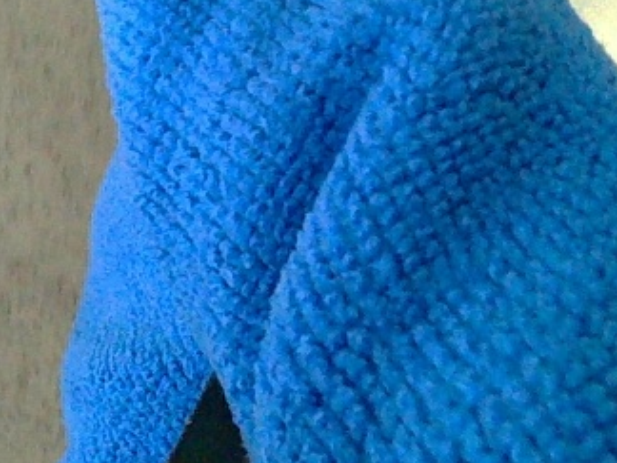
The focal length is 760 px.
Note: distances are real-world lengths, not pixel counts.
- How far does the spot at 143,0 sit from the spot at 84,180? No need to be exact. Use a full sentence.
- The segment joining the spot at 84,180 and the spot at 143,0 has a length of 0.32m.
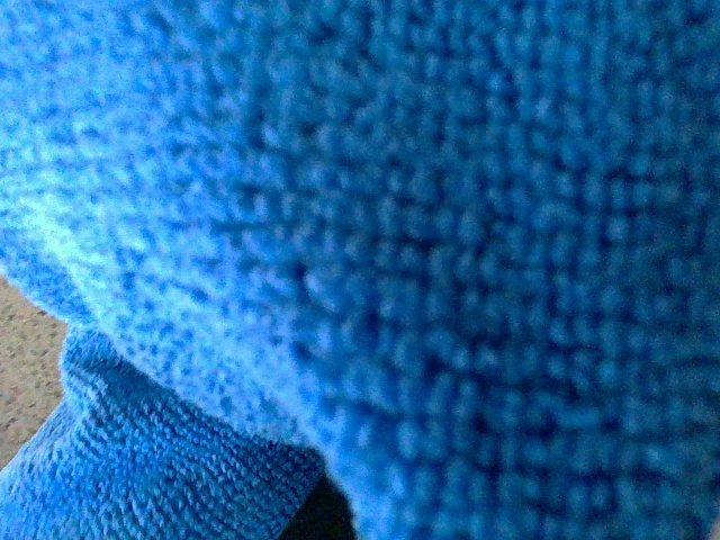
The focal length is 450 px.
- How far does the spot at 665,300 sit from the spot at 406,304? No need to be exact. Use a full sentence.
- The segment joining the spot at 406,304 and the spot at 665,300 has a length of 0.04m.
